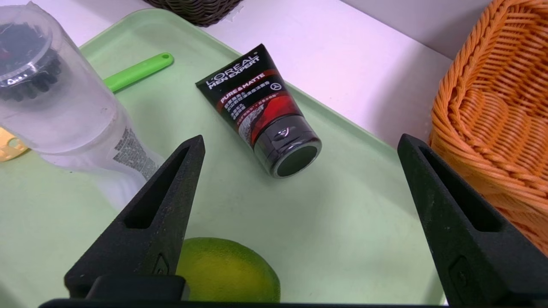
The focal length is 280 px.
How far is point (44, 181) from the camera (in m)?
0.218
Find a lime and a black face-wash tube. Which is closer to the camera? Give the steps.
Lime: pixel (227, 273), depth ≈ 15.0 cm
Black face-wash tube: pixel (244, 90), depth ≈ 23.5 cm
Compare the depths: 15.0 < 23.5
Closer: lime
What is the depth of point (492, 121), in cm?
27.5
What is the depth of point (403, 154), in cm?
11.7
